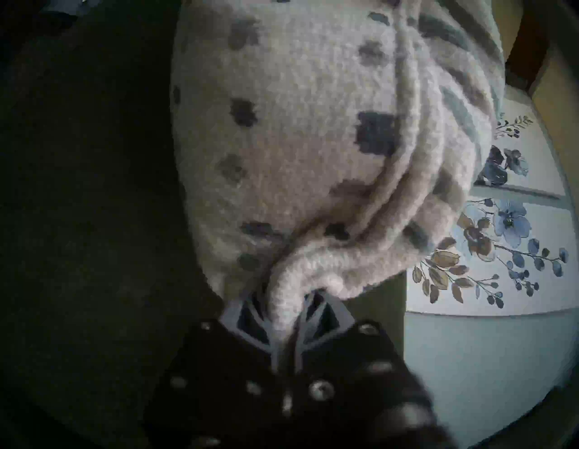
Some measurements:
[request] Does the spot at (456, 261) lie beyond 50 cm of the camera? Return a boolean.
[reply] true
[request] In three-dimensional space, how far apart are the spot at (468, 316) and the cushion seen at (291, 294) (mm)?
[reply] 1192 mm
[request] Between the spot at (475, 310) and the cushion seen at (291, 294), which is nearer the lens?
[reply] the cushion seen at (291, 294)
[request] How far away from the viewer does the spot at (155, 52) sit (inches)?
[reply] 5.8 in
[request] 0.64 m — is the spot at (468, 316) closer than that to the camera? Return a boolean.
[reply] false
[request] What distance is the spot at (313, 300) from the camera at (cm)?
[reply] 9.5 cm
